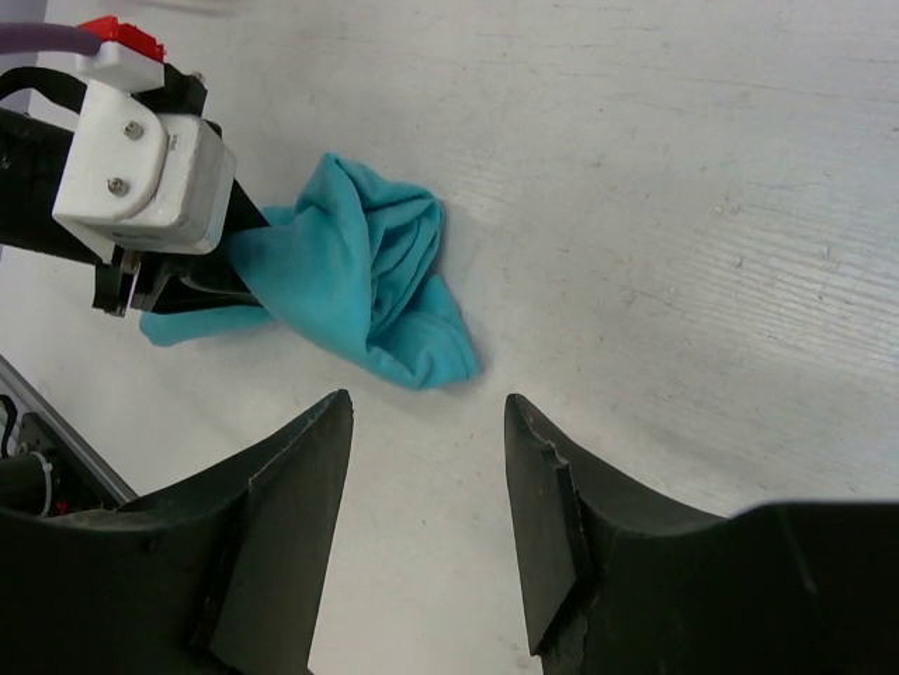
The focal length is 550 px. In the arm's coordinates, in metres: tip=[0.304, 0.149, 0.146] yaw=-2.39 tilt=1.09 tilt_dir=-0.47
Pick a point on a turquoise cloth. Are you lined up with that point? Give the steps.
Turquoise cloth: pixel (339, 267)
Spot straight below the gripper: (589, 404)
Offset right in the picture ≈ -0.093 m
Offset up in the picture ≈ 0.063 m
Picture right, in the arm's axes = (cos(yaw), sin(yaw)) = (cos(-2.39), sin(-2.39)) = (-0.731, -0.683)
Picture up, in the arm's axes = (-sin(yaw), cos(yaw)) = (0.683, -0.731)
Move = offset right · picture right + offset up · picture up = -0.093 · (-0.731, -0.683) + 0.063 · (0.683, -0.731) = (0.111, 0.017) m
Goal = tip + move = (0.304, 0.149) + (0.111, 0.017) = (0.415, 0.166) m
Length of the move = √(0.111² + 0.017²) = 0.112 m
Lined up (within 0.02 m)? 0.112 ≥ 0.02, so no
